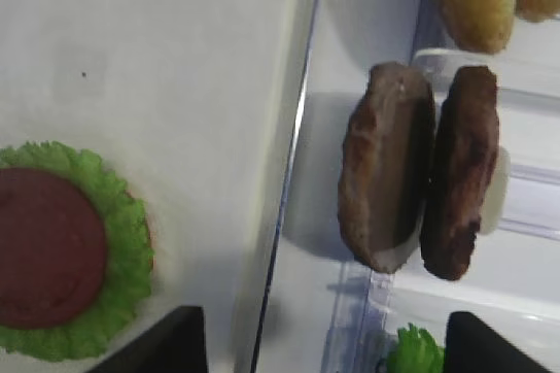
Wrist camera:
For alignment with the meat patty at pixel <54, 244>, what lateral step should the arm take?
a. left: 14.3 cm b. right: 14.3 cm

a. left: 14.3 cm

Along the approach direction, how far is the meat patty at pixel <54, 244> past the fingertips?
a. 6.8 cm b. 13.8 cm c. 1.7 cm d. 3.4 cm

b. 13.8 cm

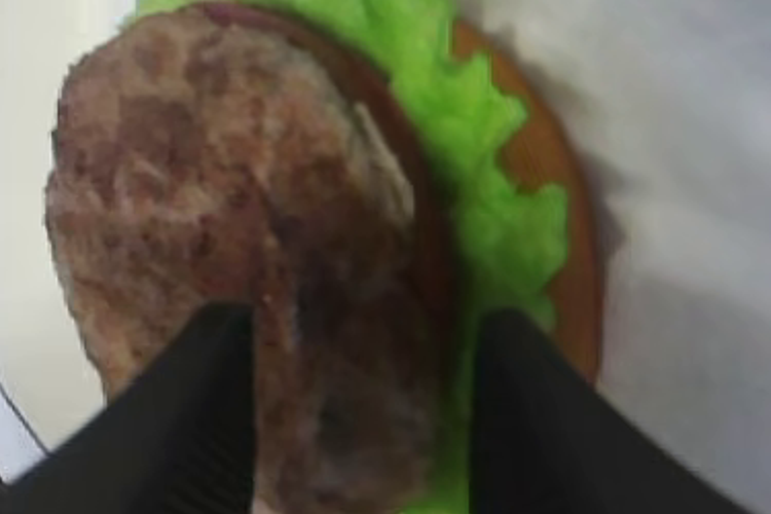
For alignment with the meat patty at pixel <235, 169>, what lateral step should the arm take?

left: 1.9 cm

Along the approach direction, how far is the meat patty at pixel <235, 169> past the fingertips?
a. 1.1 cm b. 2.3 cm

b. 2.3 cm

